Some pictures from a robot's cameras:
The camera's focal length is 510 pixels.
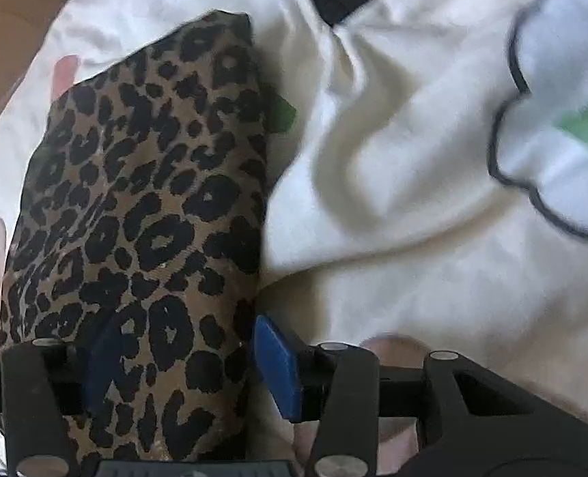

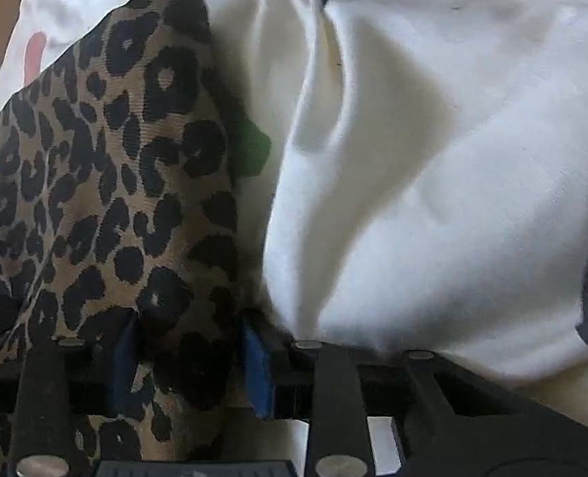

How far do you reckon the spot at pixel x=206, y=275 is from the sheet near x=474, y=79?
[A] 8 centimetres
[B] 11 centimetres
[A] 8 centimetres
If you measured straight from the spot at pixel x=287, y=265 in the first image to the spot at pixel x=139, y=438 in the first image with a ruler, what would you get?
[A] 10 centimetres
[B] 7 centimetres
[A] 10 centimetres
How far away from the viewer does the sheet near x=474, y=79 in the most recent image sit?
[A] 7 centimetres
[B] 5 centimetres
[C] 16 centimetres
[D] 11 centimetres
[D] 11 centimetres
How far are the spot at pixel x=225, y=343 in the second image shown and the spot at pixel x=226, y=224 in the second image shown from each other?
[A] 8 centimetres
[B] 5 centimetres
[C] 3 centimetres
[C] 3 centimetres
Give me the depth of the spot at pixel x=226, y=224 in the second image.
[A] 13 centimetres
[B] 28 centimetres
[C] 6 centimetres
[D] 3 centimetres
[A] 13 centimetres
